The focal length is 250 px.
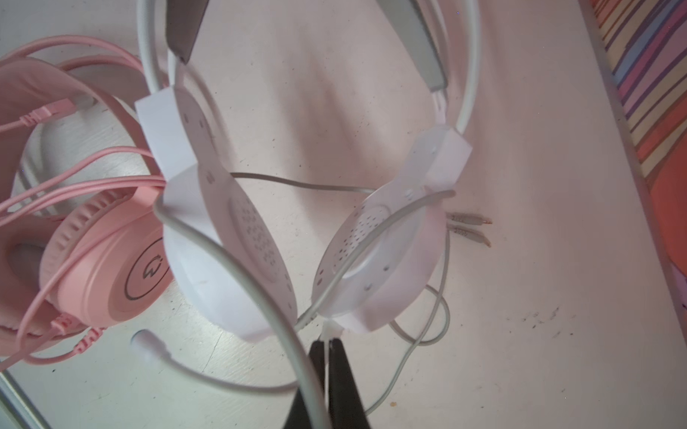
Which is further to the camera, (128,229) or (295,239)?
(295,239)

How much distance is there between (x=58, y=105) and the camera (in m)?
0.194

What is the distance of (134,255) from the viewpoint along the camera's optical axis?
0.549ft

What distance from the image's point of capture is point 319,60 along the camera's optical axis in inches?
9.85

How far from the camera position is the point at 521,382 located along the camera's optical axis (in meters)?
0.334

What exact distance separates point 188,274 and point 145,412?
282mm

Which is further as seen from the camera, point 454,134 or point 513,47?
point 513,47

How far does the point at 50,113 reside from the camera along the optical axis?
19.0 cm

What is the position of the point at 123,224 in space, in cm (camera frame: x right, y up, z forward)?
(-14.7, -0.6, 15.9)

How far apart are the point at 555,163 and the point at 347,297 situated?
0.315 m

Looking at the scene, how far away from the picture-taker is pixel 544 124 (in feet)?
0.986

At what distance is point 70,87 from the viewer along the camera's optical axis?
0.190m

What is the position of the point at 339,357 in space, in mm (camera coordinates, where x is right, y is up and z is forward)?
(-1, -43, 82)

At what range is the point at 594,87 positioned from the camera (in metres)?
0.306

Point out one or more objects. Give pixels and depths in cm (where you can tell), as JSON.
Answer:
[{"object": "plugs", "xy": [474, 220], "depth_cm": 29.7}, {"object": "grey cable", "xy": [257, 289]}, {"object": "ear cups", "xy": [374, 266], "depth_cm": 13.5}, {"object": "boom mic", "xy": [148, 345]}]

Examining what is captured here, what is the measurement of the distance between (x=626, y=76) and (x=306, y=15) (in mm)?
386

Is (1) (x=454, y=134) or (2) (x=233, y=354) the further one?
(2) (x=233, y=354)

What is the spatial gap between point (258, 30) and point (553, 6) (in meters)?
0.319
